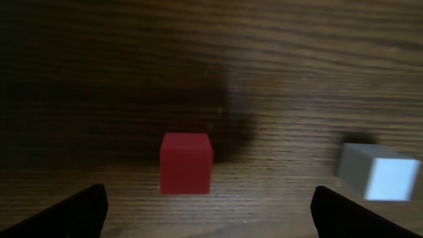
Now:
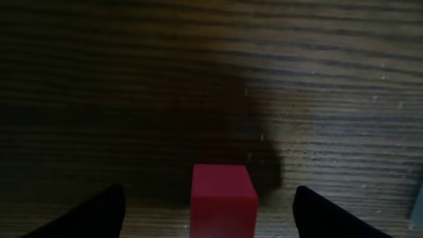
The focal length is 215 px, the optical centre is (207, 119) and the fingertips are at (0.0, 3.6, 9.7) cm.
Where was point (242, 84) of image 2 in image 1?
[202, 67]
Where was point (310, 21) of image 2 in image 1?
[253, 20]
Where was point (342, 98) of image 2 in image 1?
[279, 80]
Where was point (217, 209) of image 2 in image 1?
[181, 158]
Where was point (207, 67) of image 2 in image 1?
[174, 53]
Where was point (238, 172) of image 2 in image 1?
[201, 137]
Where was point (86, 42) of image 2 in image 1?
[76, 31]
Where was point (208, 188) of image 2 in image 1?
[175, 145]
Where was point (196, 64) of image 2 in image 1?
[165, 51]
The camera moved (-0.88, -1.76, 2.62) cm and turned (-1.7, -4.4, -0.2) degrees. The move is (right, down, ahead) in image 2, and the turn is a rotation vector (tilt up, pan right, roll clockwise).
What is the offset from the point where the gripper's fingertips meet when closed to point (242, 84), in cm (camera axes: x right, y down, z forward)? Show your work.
Same point in image 1: (202, 67)
Lens distortion: small
Without the rotation = (202, 67) rotated by (1.7, 4.4, 0.2) degrees = (219, 60)
Disparity in y = 60 − 84 = -24 px
Pixels from centre = 60 − 119 = -59 px
Depth = (focal length × move down − pixels from centre × move ahead) / disparity = (215 × (-1.76) − (-59) × 2.62) / (-24) = (-378.4 − (-154.58)) / (-24) = -223.82 / (-24) = 9.3 cm
Right of the camera = (x − centre x) × depth / focal length = (242 − 207) × 9.3 / 215 = 1.5 cm
Down from the camera = (y − centre y) × depth / focal length = (84 − 119) × 9.3 / 215 = -1.5 cm
From the fingertips = (right, down, depth) − fingertips = (1.5, -1.5, 9.3) − (0.0, 3.6, 9.7) = (1.5, -5.1, -0.4) cm
Would closing now pinch that exact spot? no
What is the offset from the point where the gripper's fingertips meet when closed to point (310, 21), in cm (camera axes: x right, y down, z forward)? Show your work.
Same point in image 1: (253, 20)
Lens distortion: small
Without the rotation = (253, 20) rotated by (1.7, 4.4, 0.2) degrees = (272, 10)
Disparity in x = 272 − 310 = -38 px
Pixels from centre = 272 − 207 = 65 px
Depth = (focal length × move right − pixels from centre × move ahead) / disparity = (215 × (-0.88) − 65 × 2.62) / (-38) = (-189.2 − 170.3) / (-38) = -359.5 / (-38) = 9.5 cm
Right of the camera = (x − centre x) × depth / focal length = (310 − 207) × 9.5 / 215 = 4.6 cm
Down from the camera = (y − centre y) × depth / focal length = (21 − 119) × 9.5 / 215 = -4.3 cm
From the fingertips = (right, down, depth) − fingertips = (4.6, -4.3, 9.5) − (0.0, 3.6, 9.7) = (4.6, -7.9, -0.2) cm
Would closing now pinch that exact spot? no
